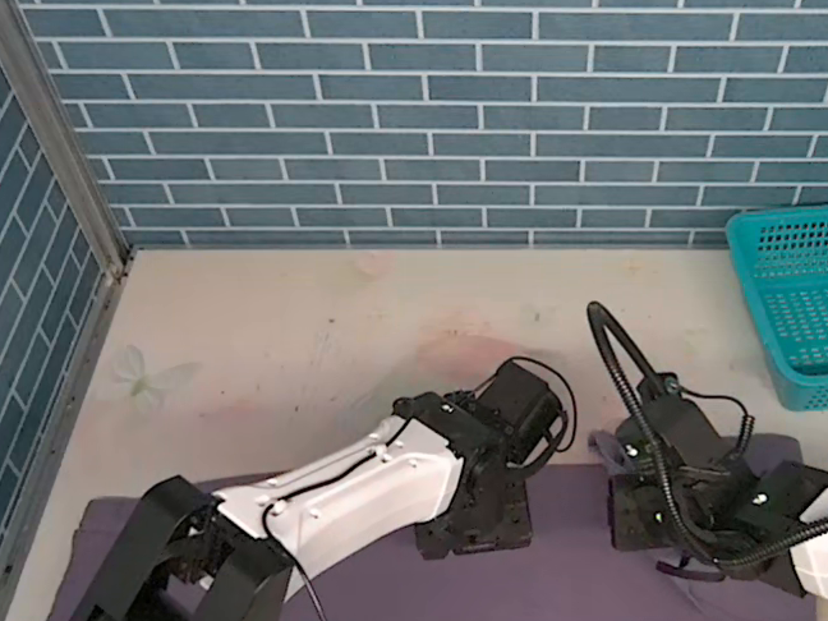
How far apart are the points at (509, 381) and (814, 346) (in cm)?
52.7
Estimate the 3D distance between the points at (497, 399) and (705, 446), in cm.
17.1
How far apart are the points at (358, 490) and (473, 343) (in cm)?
57.7
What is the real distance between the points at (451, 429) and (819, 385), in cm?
49.9
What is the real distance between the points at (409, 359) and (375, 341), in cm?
5.2
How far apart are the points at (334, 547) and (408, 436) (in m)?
0.11
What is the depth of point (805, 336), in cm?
115.1
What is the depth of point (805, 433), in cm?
103.9
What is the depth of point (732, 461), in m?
0.68
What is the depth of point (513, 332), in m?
1.15
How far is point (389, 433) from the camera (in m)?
0.63
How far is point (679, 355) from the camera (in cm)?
114.4
